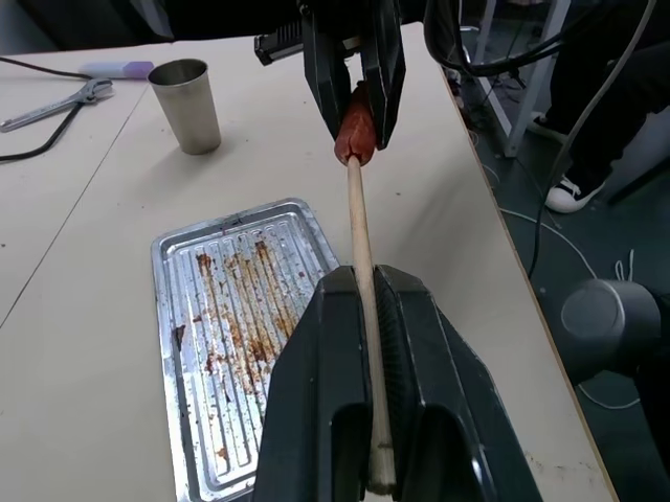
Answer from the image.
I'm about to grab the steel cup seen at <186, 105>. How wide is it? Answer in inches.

2.0 in

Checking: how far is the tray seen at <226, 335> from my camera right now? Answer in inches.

11.4 in

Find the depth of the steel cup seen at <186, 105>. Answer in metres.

0.404 m

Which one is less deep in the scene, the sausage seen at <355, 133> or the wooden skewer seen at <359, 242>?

the wooden skewer

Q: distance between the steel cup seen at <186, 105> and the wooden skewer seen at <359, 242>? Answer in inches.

14.4 in

